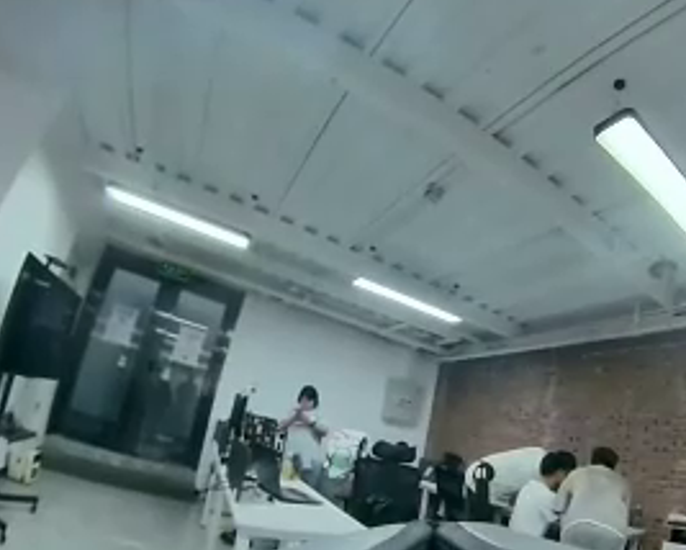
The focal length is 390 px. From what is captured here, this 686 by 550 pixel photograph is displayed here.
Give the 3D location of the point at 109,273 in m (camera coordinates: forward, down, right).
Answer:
(4.397, -0.068, -2.729)

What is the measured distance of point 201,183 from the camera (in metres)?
3.380

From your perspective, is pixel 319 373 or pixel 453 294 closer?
pixel 453 294

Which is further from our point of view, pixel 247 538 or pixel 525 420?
pixel 525 420

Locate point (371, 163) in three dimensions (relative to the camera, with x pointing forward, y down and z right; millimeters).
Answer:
(2567, -743, 173)

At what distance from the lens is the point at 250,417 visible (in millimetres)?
2672

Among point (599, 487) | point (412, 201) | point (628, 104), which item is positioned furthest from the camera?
point (412, 201)

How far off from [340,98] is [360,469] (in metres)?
2.352

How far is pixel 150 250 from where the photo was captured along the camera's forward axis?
4233mm

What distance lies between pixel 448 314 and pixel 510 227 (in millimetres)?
1313

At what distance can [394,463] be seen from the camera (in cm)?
242.0

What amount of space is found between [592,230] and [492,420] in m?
2.841

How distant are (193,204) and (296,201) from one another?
881mm

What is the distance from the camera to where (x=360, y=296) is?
4.468 meters

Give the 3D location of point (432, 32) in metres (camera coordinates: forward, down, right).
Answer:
(1.591, -1.096, 0.355)

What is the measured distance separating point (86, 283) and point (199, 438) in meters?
2.181

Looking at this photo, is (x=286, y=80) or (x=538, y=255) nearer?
(x=286, y=80)

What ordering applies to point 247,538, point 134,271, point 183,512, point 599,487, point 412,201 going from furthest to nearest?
point 134,271, point 183,512, point 412,201, point 599,487, point 247,538

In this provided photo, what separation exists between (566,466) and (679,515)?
983mm

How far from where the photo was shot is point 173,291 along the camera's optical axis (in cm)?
462.5

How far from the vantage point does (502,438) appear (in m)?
3.904

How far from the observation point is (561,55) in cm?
144.4

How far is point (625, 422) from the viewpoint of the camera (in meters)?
2.701
